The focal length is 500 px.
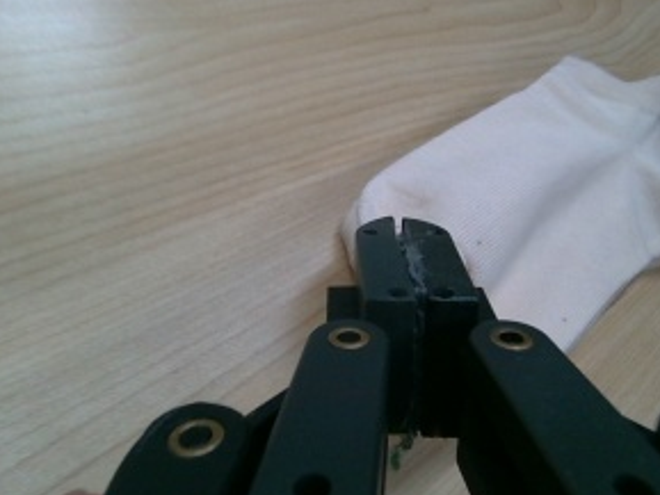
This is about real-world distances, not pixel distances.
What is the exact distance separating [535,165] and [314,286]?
0.293 ft

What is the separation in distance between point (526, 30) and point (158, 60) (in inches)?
8.66

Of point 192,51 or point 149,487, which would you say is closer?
point 149,487

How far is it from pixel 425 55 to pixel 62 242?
0.590 feet

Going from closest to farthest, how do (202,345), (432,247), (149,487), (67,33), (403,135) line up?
(149,487) → (432,247) → (202,345) → (67,33) → (403,135)

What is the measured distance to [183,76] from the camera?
0.173 m

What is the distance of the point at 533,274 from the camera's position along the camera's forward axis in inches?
5.96

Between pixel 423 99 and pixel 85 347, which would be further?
pixel 423 99

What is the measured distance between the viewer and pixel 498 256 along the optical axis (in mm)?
144

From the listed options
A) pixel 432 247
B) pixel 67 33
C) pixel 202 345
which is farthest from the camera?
pixel 67 33

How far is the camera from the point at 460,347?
0.081 meters

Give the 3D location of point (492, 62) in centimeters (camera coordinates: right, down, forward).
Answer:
(8.4, -9.5, 25.3)

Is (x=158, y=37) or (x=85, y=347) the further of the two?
(x=158, y=37)

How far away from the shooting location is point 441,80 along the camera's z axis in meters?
0.227

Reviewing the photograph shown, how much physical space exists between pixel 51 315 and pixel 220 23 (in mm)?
132

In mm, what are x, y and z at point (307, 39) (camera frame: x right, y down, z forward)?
(-9, -87, 209)

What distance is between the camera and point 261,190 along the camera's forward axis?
0.157 m

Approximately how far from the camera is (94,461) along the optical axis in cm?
10.3

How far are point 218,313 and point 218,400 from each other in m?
0.023

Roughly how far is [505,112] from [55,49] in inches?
6.12

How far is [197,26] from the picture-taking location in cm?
19.0

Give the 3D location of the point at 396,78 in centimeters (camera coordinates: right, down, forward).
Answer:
(2.9, -7.3, 21.5)

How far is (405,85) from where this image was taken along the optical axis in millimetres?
215
